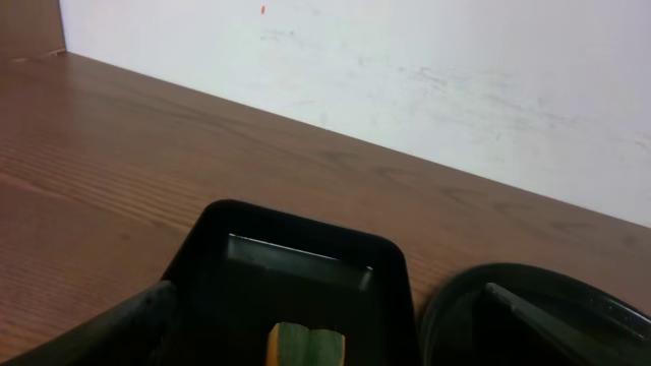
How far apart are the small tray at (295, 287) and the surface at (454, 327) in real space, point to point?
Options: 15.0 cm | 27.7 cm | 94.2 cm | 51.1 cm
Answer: 15.0 cm
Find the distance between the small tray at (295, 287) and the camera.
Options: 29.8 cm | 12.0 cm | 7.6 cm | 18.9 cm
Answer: 29.8 cm
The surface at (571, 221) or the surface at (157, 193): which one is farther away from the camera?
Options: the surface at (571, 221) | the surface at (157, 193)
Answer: the surface at (571, 221)
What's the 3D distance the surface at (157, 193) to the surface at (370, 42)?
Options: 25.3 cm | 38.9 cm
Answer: 38.9 cm
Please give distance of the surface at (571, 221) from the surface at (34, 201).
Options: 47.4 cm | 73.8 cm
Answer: 73.8 cm
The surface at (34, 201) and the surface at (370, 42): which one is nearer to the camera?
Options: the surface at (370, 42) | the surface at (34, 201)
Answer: the surface at (34, 201)
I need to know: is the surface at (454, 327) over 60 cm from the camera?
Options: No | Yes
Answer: No
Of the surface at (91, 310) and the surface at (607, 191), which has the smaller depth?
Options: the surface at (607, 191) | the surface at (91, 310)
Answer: the surface at (91, 310)
